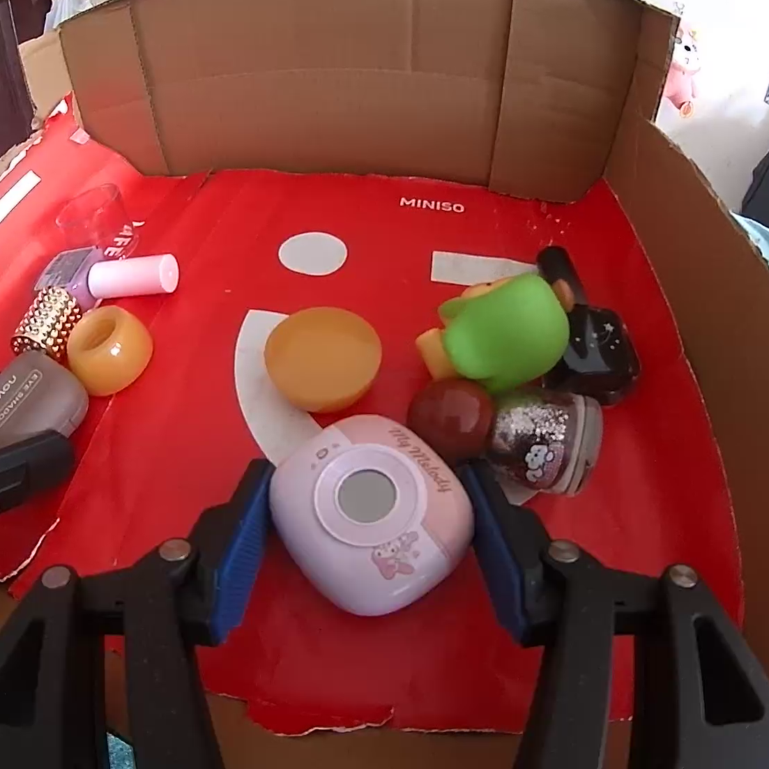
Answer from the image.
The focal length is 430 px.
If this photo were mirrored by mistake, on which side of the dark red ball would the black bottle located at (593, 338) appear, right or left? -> left
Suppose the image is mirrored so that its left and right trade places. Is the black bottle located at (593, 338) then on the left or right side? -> left
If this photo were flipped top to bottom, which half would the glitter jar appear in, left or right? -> right
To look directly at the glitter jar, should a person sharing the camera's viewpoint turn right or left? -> right
